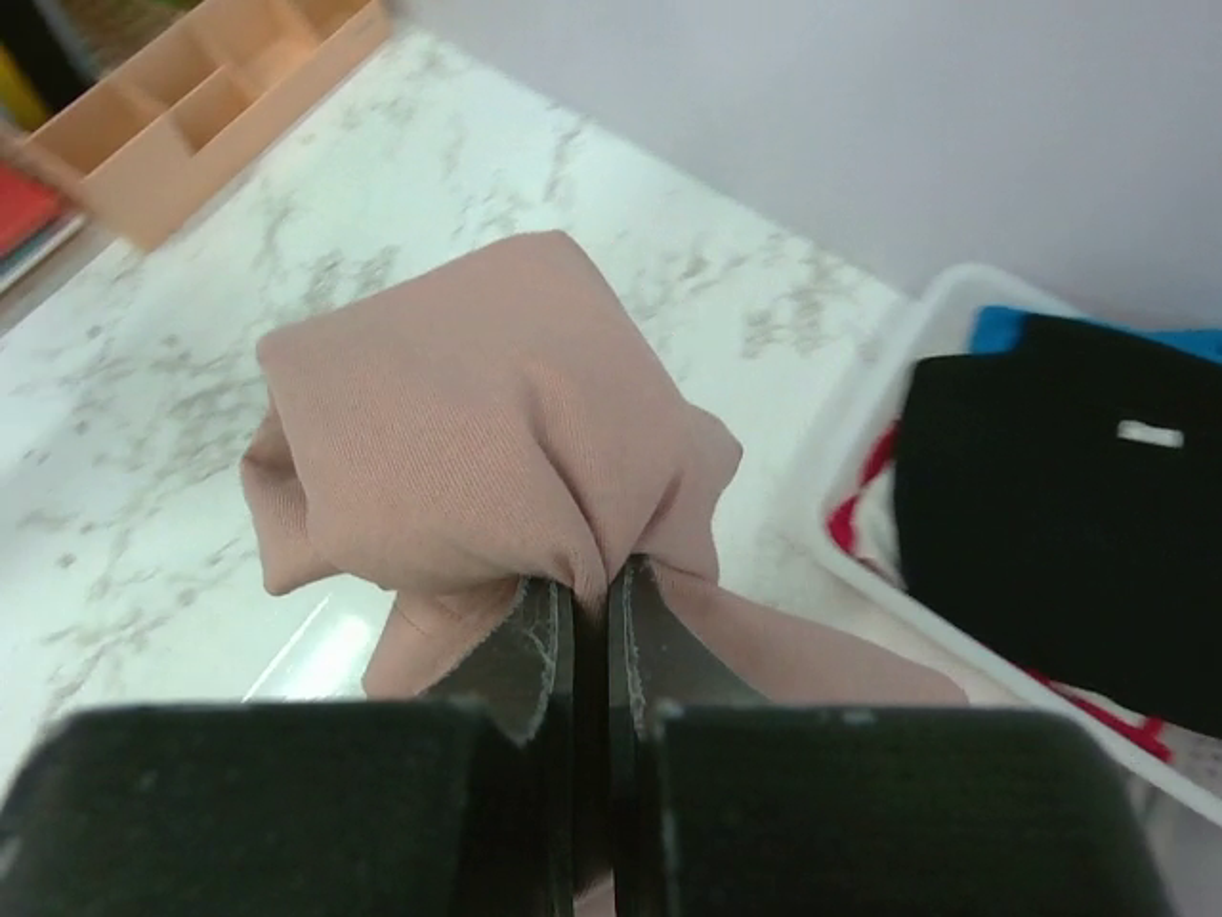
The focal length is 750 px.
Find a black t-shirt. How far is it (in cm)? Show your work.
Position in the image: (1051, 507)
Edge pixels: (1057, 319), (1057, 681)
Size in pixels = 681 − 319 = 362 px
Real size ≈ 23.6 cm
Distance = focal length × real size ÷ size in pixels = 750 × 23.6 ÷ 362 = 48.9 cm
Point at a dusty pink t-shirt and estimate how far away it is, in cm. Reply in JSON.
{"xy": [459, 411], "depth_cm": 12.7}
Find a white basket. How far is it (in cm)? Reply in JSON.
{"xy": [860, 449], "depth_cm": 49.2}
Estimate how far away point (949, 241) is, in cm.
57.5
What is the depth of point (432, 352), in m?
0.14
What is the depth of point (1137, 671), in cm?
45.2
